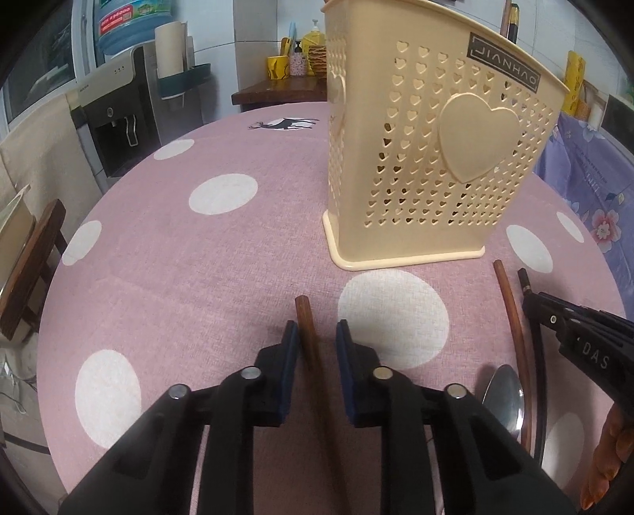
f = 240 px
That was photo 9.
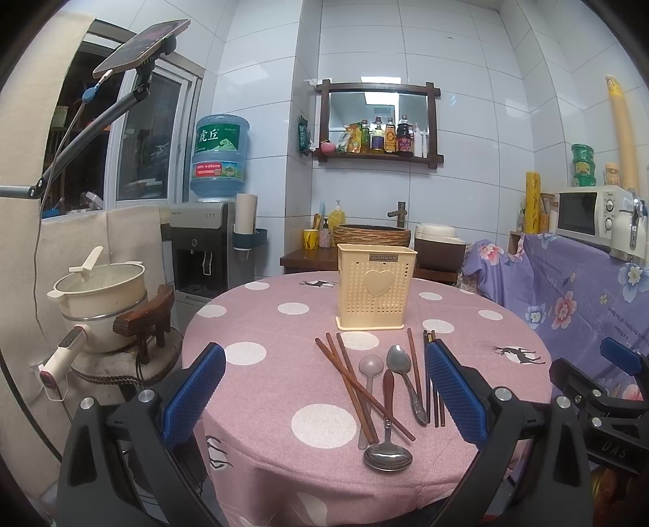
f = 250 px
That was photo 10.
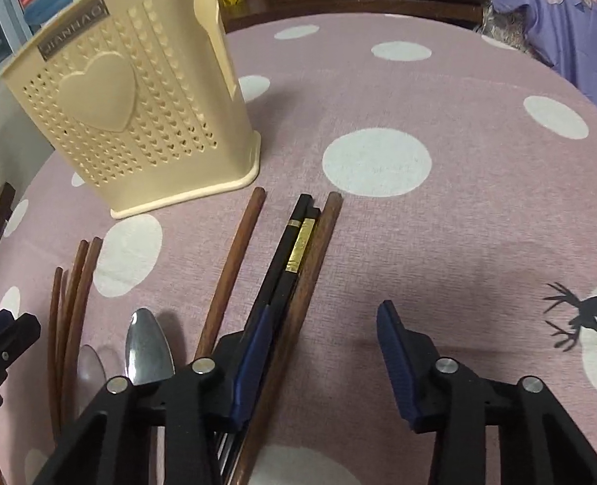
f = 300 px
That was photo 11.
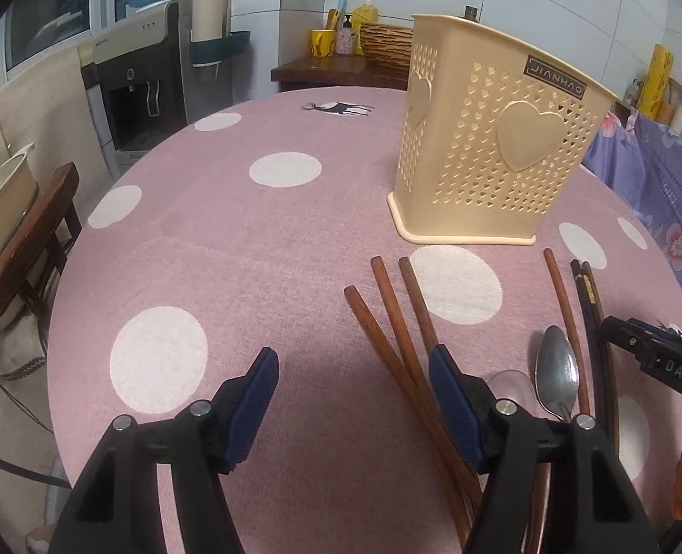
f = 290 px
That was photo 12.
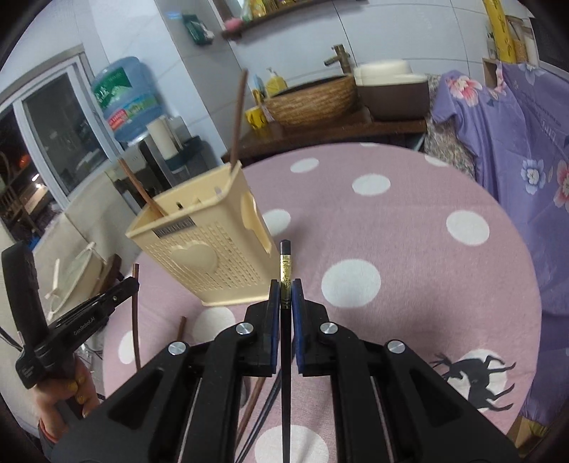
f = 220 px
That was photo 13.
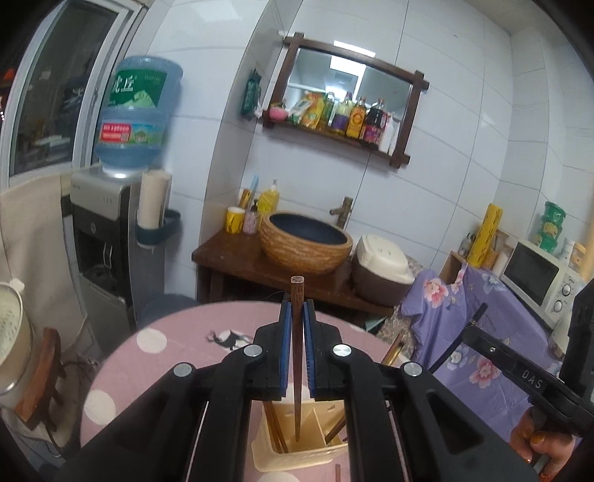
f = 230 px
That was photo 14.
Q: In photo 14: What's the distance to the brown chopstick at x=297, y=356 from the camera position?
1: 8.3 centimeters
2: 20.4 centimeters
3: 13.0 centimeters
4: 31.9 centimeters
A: 3
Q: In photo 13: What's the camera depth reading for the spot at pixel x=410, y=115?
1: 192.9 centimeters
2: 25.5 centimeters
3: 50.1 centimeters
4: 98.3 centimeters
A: 3
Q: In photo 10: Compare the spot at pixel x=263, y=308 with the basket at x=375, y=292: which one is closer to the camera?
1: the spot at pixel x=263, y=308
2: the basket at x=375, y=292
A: 2
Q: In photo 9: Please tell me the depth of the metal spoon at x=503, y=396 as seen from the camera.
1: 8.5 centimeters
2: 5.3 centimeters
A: 1
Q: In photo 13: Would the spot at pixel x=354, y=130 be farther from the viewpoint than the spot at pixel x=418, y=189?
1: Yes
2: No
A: 1
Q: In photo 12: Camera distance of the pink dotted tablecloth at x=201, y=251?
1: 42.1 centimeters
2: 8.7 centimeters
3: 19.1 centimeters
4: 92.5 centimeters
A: 3
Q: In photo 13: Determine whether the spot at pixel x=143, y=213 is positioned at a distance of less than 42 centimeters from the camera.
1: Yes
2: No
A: 1
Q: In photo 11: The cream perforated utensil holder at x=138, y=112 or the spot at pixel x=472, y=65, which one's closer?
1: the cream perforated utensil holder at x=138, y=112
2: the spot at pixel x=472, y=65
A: 1
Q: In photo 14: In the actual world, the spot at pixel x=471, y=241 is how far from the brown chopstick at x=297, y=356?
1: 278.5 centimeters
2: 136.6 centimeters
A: 2
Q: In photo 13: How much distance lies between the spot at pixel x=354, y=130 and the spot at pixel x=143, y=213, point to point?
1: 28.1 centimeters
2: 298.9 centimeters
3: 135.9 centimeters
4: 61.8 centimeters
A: 4
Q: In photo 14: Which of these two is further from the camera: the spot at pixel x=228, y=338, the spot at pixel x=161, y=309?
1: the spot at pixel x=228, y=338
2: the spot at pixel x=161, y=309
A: 2
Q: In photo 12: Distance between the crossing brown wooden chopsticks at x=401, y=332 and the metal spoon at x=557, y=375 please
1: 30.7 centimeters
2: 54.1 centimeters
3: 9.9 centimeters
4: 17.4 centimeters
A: 3
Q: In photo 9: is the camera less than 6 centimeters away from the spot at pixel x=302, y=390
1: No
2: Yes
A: 1
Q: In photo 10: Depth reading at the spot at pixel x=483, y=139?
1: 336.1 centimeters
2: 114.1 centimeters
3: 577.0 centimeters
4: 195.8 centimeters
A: 2
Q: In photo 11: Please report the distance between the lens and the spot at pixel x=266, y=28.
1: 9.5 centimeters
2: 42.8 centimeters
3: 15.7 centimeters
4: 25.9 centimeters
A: 2
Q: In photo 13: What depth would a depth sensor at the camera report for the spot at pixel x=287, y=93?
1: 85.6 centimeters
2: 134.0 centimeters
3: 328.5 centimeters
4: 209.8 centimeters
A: 1
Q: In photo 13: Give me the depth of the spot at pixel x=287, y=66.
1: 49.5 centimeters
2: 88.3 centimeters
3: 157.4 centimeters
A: 2
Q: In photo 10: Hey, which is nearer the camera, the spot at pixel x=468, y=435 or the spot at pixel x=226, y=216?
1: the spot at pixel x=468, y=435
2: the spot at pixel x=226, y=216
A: 1
